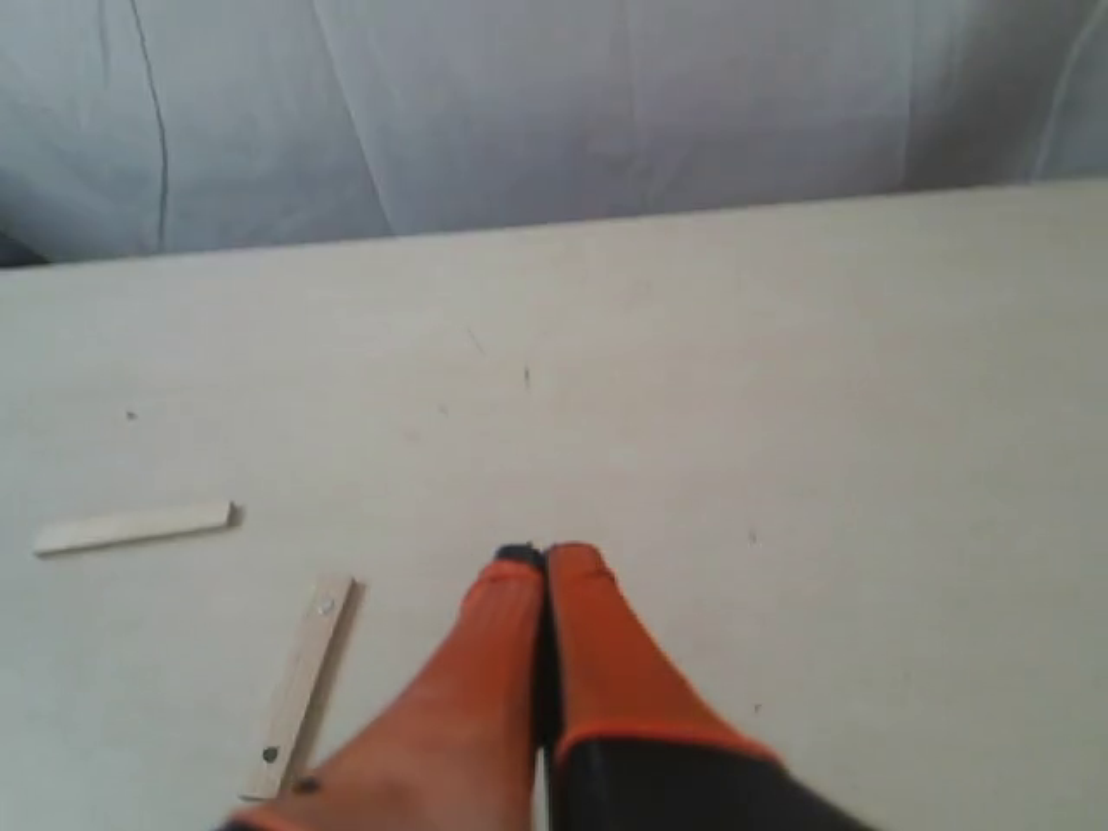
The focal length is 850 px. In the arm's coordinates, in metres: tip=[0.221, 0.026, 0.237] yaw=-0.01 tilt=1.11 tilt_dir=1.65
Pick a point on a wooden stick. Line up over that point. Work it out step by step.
Wooden stick: pixel (113, 528)
Spot straight below the gripper: below the image
Error right in the image ≈ -0.287 m
Error up in the image ≈ 0.209 m
Image right, in the arm's axes = (cos(yaw), sin(yaw)) = (cos(-0.01), sin(-0.01)) = (1.000, -0.010)
Image up, in the arm's axes = (-sin(yaw), cos(yaw)) = (0.010, 1.000)
Move = error right * image right + error up * image up = -0.287 * (1.000, -0.010) + 0.209 * (0.010, 1.000) = (-0.285, 0.212) m
New position = tip + move = (0.221, 0.026) + (-0.285, 0.212) = (-0.064, 0.238) m
Length of the move = sqrt((-0.285)^2 + 0.212^2) = 0.355 m
Lined up already (within 0.02 m)? 0.355 >= 0.02, so no
